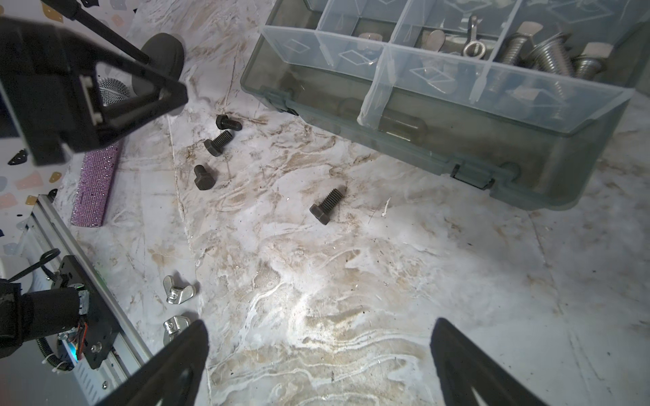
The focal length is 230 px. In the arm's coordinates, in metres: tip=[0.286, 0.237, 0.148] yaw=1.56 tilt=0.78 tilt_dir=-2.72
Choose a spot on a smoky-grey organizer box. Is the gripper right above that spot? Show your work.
Smoky-grey organizer box: at (457, 140)
Where the gripper would land: (374, 290)
Gap right in the image: about 0.081 m
Gap up in the image: about 0.125 m
Image right, in the arm's axes = (cos(yaw), sin(yaw)) = (cos(1.56), sin(1.56)) = (0.011, 1.000)
Image up, in the arm's axes = (-sin(yaw), cos(yaw)) = (-1.000, 0.011)
Move = gap right * image right + gap up * image up = 0.081 * (0.011, 1.000) + 0.125 * (-1.000, 0.011) = (-0.124, 0.082) m
New position = tip + move = (0.286, 0.237) + (-0.124, 0.082) = (0.162, 0.319) m
Length of the move = sqrt((-0.124)^2 + 0.082^2) = 0.149 m
Lined up (within 0.02 m)? 0.149 >= 0.02, so no
